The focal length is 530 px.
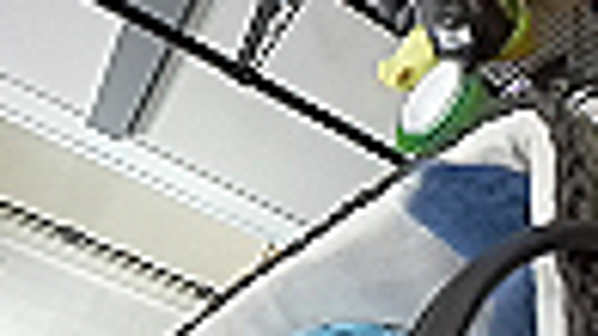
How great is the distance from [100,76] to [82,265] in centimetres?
148.4

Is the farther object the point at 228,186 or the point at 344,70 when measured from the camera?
the point at 228,186

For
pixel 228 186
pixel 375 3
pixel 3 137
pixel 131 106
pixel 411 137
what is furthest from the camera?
pixel 3 137

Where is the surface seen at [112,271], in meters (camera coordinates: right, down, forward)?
(-0.963, 0.540, 2.753)

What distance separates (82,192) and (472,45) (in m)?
2.383

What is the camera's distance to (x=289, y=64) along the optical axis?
1389 mm

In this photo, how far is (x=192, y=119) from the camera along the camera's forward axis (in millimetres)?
1617

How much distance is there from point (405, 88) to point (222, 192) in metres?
0.933

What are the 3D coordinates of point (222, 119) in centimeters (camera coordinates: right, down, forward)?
(-22.4, -14.2, 159.2)

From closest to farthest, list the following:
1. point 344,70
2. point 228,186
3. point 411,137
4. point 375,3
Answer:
point 411,137 < point 375,3 < point 344,70 < point 228,186

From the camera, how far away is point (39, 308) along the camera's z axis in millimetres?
2578

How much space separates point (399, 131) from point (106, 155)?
115.4 centimetres

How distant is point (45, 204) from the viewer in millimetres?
2684

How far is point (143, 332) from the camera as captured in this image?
8.942 ft

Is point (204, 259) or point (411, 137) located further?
point (204, 259)

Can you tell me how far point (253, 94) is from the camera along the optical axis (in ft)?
4.875

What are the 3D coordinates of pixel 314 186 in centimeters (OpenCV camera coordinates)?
(5.1, 6.2, 175.6)

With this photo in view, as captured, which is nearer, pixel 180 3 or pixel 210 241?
pixel 180 3

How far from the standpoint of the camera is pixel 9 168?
2649 millimetres

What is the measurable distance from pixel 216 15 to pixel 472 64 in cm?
66.6

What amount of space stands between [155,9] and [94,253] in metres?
1.838

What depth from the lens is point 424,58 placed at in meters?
1.044

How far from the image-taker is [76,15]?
4.527ft
